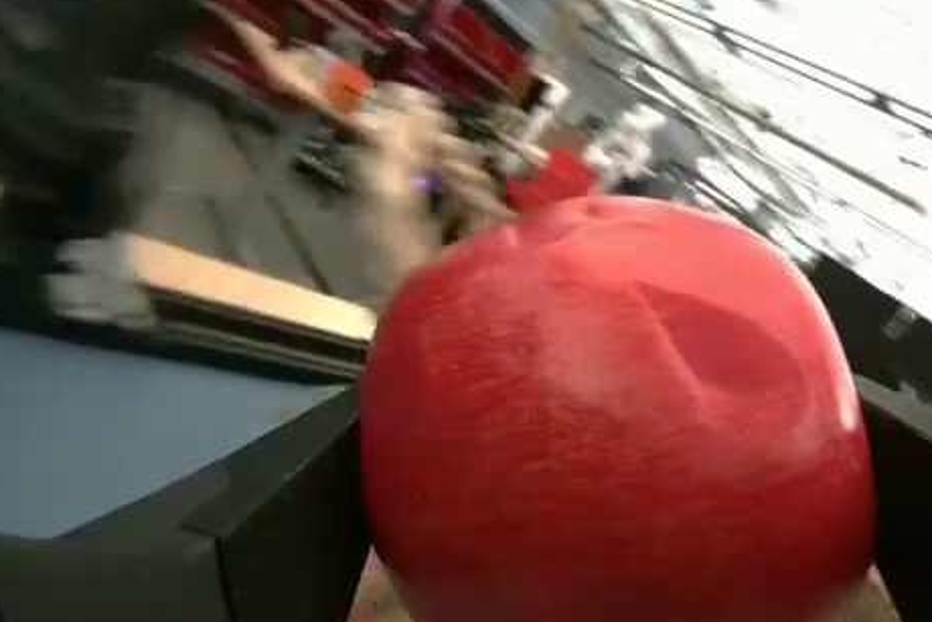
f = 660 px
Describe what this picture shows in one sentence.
A shiny, rounded red object sits between the dark jaws of a gripper, with a blurry, tilted, cluttered room behind it.
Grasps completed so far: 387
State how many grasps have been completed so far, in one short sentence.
So far, 387 grasps have been completed.
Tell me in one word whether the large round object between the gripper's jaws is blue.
Red
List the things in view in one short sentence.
In view are a rounded red object, dark gripper jaws, a blue-grey flat surface, and blurry background clutter with some red and white items.
